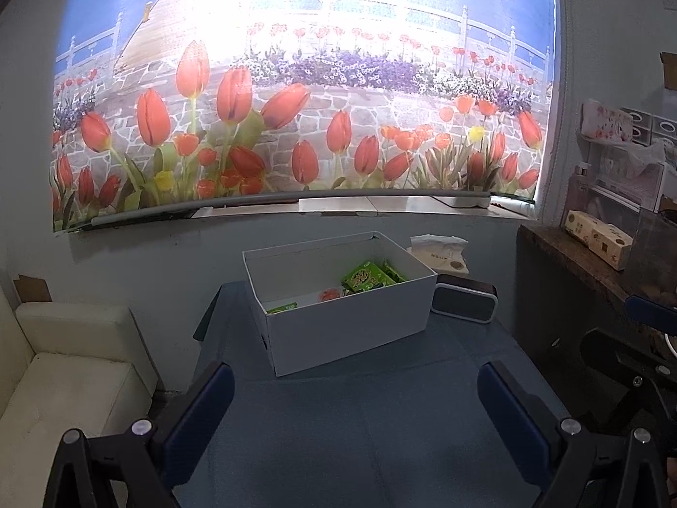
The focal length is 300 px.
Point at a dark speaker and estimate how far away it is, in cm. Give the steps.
Location: (465, 303)
Edge pixels: (460, 319), (470, 278)
Size in pixels = √((470 - 460)² + (319 - 278)²) = 42 px
Real size ≈ 8.4 cm
Distance = focal length × real size / size in pixels = 300 × 8.4 / 42 = 60.0 cm
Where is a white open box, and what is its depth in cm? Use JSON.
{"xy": [349, 329], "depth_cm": 44.6}
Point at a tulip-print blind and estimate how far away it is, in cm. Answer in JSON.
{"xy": [291, 112], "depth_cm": 56.1}
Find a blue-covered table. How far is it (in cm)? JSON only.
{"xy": [364, 450], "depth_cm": 32.8}
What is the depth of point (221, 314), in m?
0.542
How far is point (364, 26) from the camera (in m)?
0.482
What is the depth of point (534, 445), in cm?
6.4
